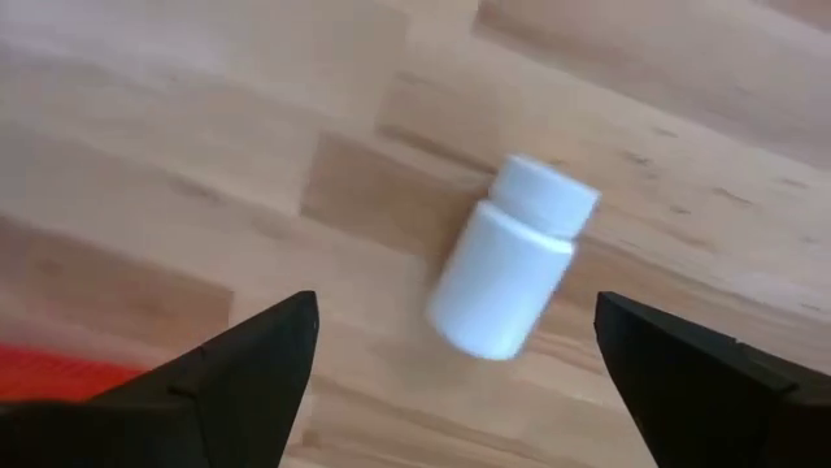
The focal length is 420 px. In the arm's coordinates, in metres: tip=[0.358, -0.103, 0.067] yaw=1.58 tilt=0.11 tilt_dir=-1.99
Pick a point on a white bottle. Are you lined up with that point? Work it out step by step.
White bottle: pixel (509, 261)
Where the gripper would land: (464, 245)
Offset right in the image ≈ 0.016 m
Offset up in the image ≈ -0.002 m
Image right, in the arm's axes = (cos(yaw), sin(yaw)) = (cos(1.58), sin(1.58)) = (-0.009, 1.000)
Image up, in the arm's axes = (-sin(yaw), cos(yaw)) = (-1.000, -0.009)
Move = offset right * image right + offset up * image up = 0.016 * (-0.009, 1.000) + (-0.002) * (-1.000, -0.009) = (0.002, 0.016) m
Goal = tip + move = (0.358, -0.103) + (0.002, 0.016) = (0.360, -0.087) m
Length of the move = sqrt(0.002^2 + 0.016^2) = 0.016 m
Lined up (within 0.02 m)? 0.016 < 0.02, so yes
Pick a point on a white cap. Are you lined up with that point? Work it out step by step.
White cap: pixel (549, 200)
Where the gripper would land: (464, 245)
Offset right in the image ≈ 0.028 m
Offset up in the image ≈ 0.020 m
Image right, in the arm's axes = (cos(yaw), sin(yaw)) = (cos(1.58), sin(1.58)) = (-0.009, 1.000)
Image up, in the arm's axes = (-sin(yaw), cos(yaw)) = (-1.000, -0.009)
Move = offset right * image right + offset up * image up = 0.028 * (-0.009, 1.000) + 0.020 * (-1.000, -0.009) = (-0.020, 0.028) m
Goal = tip + move = (0.358, -0.103) + (-0.020, 0.028) = (0.338, -0.075) m
Length of the move = sqrt((-0.020)^2 + 0.028^2) = 0.034 m
Lined up (within 0.02 m)? 0.034 >= 0.02, so no
